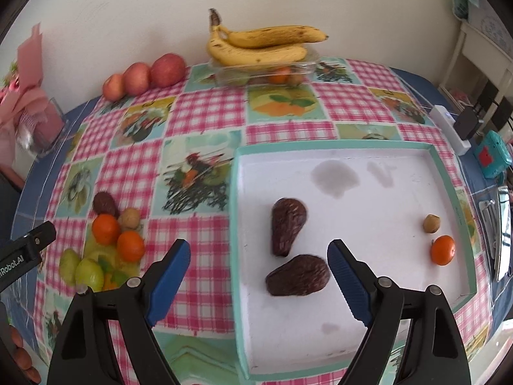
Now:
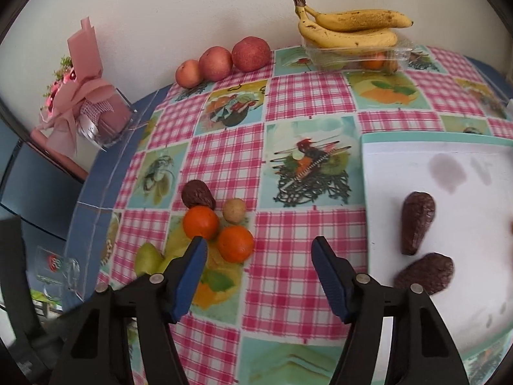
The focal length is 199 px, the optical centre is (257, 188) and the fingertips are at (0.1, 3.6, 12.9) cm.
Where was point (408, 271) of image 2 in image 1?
[277, 271]
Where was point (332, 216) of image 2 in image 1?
[209, 222]
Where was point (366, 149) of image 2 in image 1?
[242, 160]
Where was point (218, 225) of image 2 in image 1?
[119, 231]
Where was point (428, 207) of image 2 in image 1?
[293, 212]
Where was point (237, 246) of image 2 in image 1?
[130, 248]
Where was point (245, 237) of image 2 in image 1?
[136, 241]
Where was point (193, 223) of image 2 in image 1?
[98, 229]
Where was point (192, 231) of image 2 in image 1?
[98, 236]
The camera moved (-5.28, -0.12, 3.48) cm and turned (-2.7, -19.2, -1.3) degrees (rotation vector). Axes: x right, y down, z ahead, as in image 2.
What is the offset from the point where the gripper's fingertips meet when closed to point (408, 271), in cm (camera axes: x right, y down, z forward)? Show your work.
Match in image 1: (277, 271)
Lens distortion: too large to triangulate
Depth by eye: about 11.5 cm
Right of the camera: about 12.1 cm
Down from the camera: about 6.7 cm
Offset = (right, down, depth) - fingertips = (12.1, 6.7, 11.5) - (0.1, 3.6, 12.9) = (12.0, 3.1, -1.4) cm
Between the fingers? no
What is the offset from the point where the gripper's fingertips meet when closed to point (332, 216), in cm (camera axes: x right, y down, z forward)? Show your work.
Match in image 1: (209, 222)
Lens distortion: too large to triangulate
Depth by eye: about 17.9 cm
Right of the camera: about 7.2 cm
Down from the camera: about 2.7 cm
Offset = (right, down, depth) - fingertips = (7.2, 2.7, 17.9) - (0.1, 3.6, 12.9) = (7.1, -0.9, 5.0) cm
Between the fingers? no
